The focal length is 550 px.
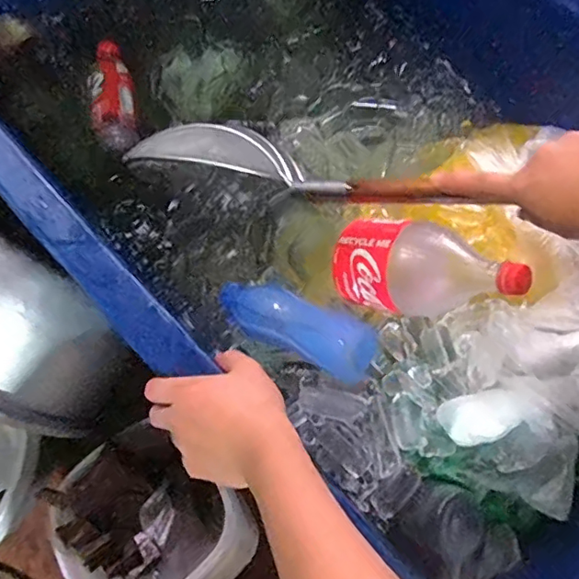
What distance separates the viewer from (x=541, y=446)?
1.811ft

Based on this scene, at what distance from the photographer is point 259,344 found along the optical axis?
2.180ft

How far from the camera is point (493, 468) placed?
554mm

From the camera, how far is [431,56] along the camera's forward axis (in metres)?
0.729

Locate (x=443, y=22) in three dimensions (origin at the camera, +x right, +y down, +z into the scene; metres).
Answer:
(0.196, -0.340, 0.700)

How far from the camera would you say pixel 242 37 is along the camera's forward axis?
0.752m

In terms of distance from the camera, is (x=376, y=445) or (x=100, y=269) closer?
(x=100, y=269)

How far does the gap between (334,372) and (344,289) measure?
96 millimetres

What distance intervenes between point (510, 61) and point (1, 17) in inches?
26.71

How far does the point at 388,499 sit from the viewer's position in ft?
1.931

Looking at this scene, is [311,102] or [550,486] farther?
[311,102]

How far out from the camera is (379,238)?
0.588 meters

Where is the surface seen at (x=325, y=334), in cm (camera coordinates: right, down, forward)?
(4.2, 5.2, 63.8)

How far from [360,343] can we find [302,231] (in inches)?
6.60

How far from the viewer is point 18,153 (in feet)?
1.775

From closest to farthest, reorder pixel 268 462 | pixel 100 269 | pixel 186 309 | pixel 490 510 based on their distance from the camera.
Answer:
pixel 268 462, pixel 100 269, pixel 490 510, pixel 186 309

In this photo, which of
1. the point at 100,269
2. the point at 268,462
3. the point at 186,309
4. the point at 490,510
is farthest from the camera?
the point at 186,309

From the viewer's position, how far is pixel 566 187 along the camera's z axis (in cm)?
36.1

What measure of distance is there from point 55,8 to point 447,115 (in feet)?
1.846

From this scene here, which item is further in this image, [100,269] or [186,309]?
[186,309]

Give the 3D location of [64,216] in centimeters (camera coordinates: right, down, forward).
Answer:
(-21.4, -6.9, 52.2)

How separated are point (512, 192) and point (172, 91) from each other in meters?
0.516

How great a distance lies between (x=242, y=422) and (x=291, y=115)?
456mm
